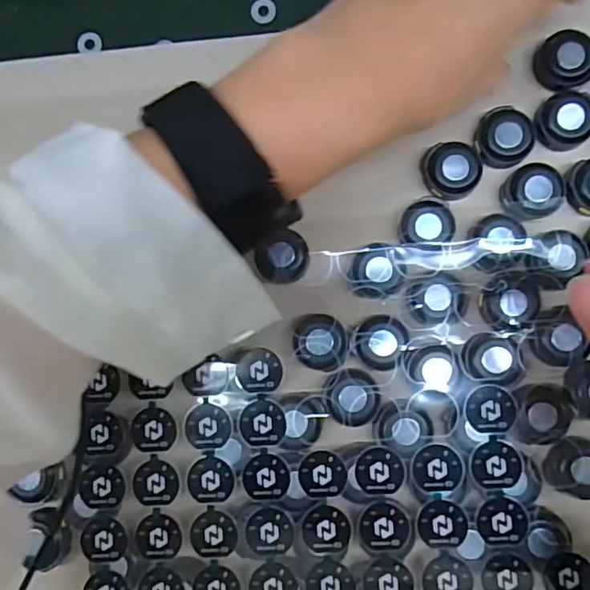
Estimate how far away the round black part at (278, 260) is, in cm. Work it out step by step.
Edge pixels: (286, 228), (286, 284)
Real span ≈ 3.0 cm
Span in pixels = 284 - 228 = 56 px
Focal length ≈ 540 px
Depth = focal length × real span / span in pixels = 540 × 3.0 / 56 = 28.9 cm
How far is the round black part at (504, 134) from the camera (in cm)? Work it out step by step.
Edge pixels: (505, 106), (505, 168)
Real span ≈ 3.3 cm
Span in pixels = 168 - 106 = 62 px
Depth = focal length × real span / span in pixels = 540 × 3.3 / 62 = 28.7 cm
